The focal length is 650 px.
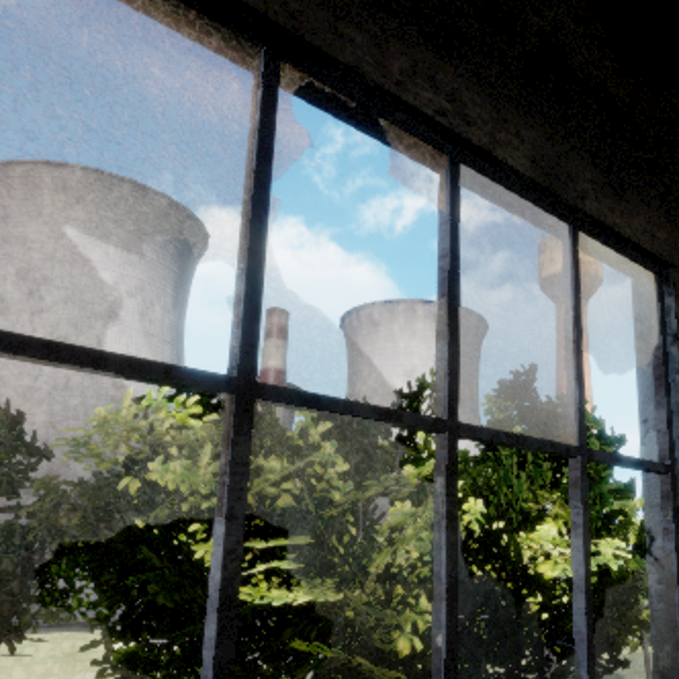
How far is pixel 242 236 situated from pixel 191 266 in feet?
271

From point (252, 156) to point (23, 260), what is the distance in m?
75.6

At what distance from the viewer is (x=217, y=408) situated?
10.2 meters

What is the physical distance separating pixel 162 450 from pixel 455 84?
7498 mm

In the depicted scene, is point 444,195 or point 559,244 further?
point 559,244

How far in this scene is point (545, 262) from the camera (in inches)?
2933

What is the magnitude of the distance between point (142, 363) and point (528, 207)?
7.27ft

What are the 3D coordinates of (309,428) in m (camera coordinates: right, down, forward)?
(-0.36, 1.26, 9.22)

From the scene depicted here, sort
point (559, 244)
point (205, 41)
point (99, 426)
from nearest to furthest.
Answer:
1. point (205, 41)
2. point (99, 426)
3. point (559, 244)

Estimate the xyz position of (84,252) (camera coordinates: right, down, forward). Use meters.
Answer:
(-24.61, -8.24, 72.30)

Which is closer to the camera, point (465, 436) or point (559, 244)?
point (465, 436)

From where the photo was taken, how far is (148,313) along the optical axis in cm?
7458

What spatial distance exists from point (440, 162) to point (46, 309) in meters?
72.3

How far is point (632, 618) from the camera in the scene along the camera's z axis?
49.2 feet

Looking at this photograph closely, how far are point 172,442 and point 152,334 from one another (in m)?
67.9

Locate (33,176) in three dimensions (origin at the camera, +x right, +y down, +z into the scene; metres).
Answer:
(-29.31, -15.59, 73.29)

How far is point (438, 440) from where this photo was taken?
8.73 ft

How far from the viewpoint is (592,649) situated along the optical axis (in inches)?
112

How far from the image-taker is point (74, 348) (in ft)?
6.33

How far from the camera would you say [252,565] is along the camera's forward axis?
8003 millimetres

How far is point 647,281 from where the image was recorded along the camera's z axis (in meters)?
4.11

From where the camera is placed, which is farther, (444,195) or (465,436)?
(444,195)

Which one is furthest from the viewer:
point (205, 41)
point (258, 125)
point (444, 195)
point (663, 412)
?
point (663, 412)
